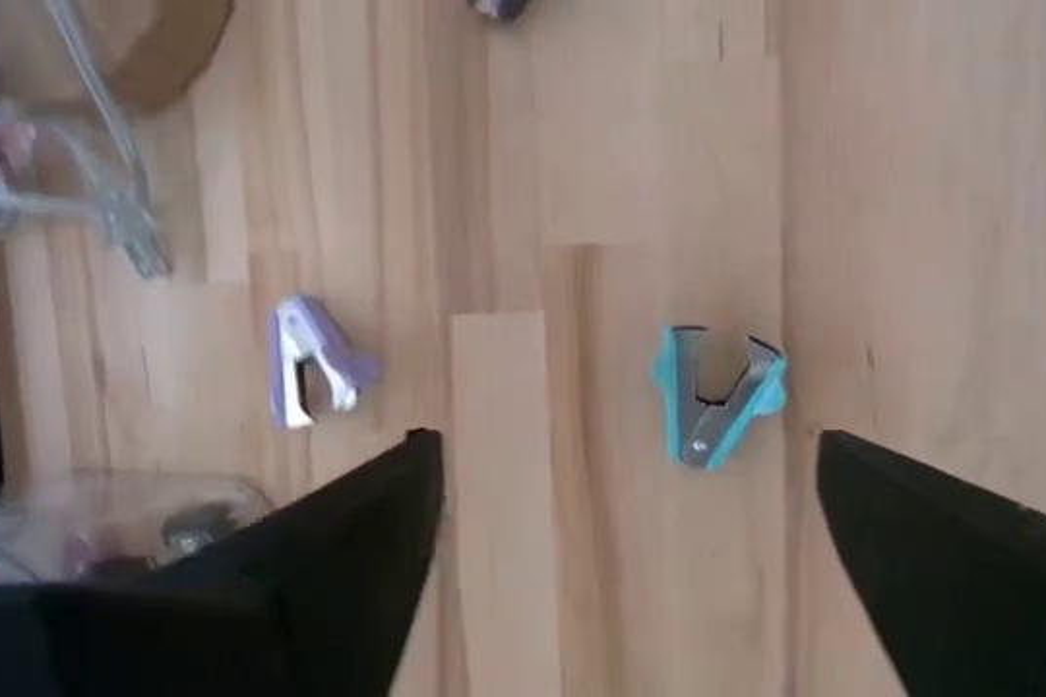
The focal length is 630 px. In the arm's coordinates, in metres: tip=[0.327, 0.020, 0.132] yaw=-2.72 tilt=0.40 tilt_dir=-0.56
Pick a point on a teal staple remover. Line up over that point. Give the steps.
Teal staple remover: pixel (706, 423)
Spot straight below the gripper: (688, 400)
Gap right in the picture: about 0.007 m
Gap up in the picture: about -0.009 m
Picture right, in the arm's axes = (cos(yaw), sin(yaw)) = (cos(-2.72), sin(-2.72)) = (-0.912, -0.409)
Picture up, in the arm's axes = (-sin(yaw), cos(yaw)) = (0.409, -0.912)
Move = gap right * picture right + gap up * picture up = 0.007 * (-0.912, -0.409) + (-0.009) * (0.409, -0.912) = (-0.010, 0.005) m
Target = tip + move = (0.327, 0.020) + (-0.010, 0.005) = (0.317, 0.025) m
Distance to move = sqrt((-0.010)^2 + 0.005^2) = 0.011 m
Already lined up (within 0.02 m)? 0.011 < 0.02, so yes
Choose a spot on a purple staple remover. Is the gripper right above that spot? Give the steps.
Purple staple remover: pixel (307, 337)
Spot straight below the gripper: (688, 400)
Gap right in the picture: about -0.159 m
Gap up in the picture: about 0.024 m
Picture right, in the arm's axes = (cos(yaw), sin(yaw)) = (cos(-2.72), sin(-2.72)) = (-0.912, -0.409)
Picture up, in the arm's axes = (-sin(yaw), cos(yaw)) = (0.409, -0.912)
Move = gap right * picture right + gap up * picture up = -0.159 * (-0.912, -0.409) + 0.024 * (0.409, -0.912) = (0.155, 0.043) m
Target = tip + move = (0.327, 0.020) + (0.155, 0.043) = (0.482, 0.063) m
Distance to move = sqrt(0.155^2 + 0.043^2) = 0.161 m
Lined up (within 0.02 m)? 0.161 >= 0.02, so no
